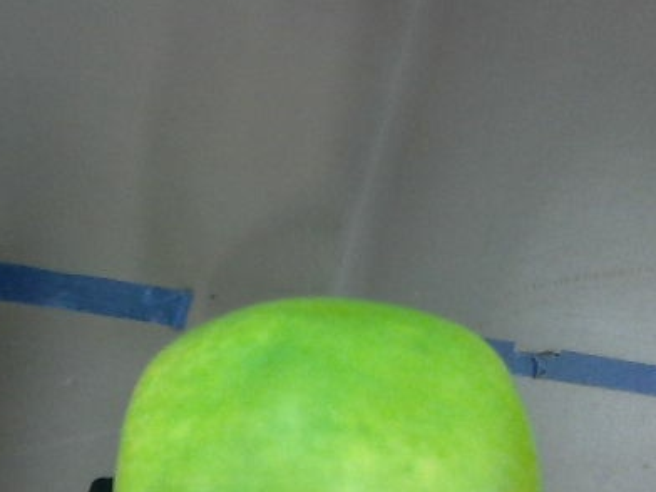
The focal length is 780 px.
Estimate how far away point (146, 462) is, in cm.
12.9
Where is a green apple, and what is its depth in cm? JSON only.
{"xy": [328, 471], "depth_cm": 12.5}
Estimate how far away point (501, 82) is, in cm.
21.0
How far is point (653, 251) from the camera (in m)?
0.231
